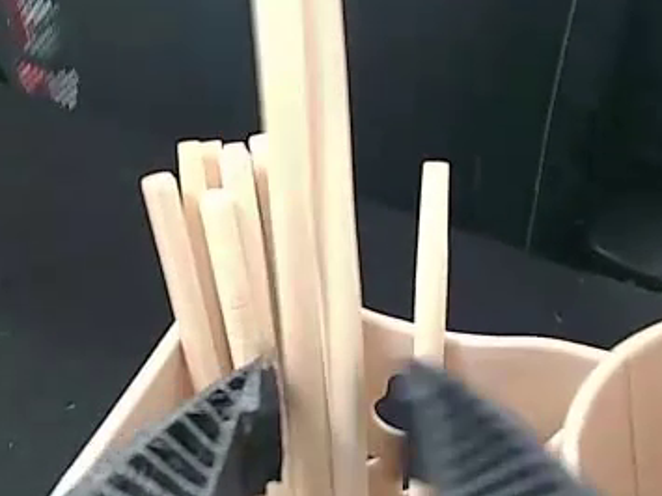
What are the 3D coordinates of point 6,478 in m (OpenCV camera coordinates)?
(-0.114, 0.081, 0.302)

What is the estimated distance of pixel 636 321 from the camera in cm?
35.5

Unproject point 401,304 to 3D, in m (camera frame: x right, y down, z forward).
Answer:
(0.031, 0.025, 0.367)

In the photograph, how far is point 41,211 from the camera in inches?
16.23

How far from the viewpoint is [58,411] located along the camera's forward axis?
32.3cm

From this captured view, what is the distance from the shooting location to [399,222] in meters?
0.407

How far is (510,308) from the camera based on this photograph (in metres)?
0.360

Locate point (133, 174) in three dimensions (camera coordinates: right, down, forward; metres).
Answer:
(-0.101, -0.038, 0.434)

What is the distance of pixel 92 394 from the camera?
329 mm

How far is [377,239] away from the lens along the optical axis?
39.8cm

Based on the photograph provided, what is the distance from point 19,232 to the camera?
402mm

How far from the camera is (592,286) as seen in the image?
1.213 feet
